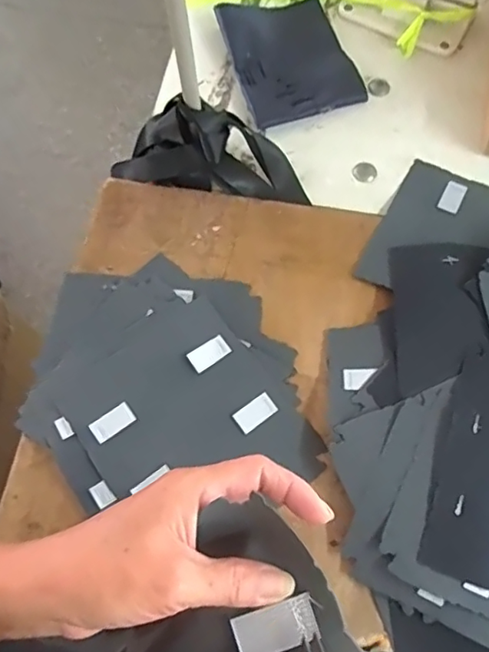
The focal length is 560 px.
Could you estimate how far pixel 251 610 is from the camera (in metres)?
0.241

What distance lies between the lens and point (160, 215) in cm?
59.5

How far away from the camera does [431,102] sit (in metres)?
0.630

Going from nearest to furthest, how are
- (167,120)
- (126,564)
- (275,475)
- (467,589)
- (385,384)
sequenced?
(126,564) → (275,475) → (467,589) → (385,384) → (167,120)

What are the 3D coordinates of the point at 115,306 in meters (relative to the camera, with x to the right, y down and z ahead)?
(-0.123, -0.018, 0.543)

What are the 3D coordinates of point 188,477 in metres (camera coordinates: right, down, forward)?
(-0.025, 0.068, 0.246)

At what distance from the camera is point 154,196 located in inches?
23.77

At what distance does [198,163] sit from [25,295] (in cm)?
107.2

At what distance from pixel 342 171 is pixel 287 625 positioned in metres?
0.477

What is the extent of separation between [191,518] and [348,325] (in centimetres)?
32.0

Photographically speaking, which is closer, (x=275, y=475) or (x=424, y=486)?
(x=275, y=475)

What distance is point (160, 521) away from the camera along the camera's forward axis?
232 millimetres

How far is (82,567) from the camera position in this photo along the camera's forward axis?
0.223 m

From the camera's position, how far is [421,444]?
445 mm

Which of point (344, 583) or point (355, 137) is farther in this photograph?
point (355, 137)

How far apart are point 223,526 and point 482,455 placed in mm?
270

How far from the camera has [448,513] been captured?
42.0 cm

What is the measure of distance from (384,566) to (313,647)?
0.709 feet

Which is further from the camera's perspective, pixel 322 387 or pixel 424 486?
pixel 322 387

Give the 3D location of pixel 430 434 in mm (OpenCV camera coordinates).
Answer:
(154, 90, 447)

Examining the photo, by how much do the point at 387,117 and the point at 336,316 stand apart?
25.1 cm

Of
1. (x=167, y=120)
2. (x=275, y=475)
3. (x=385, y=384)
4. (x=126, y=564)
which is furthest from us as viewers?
(x=167, y=120)

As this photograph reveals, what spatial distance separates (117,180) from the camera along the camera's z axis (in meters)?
0.614
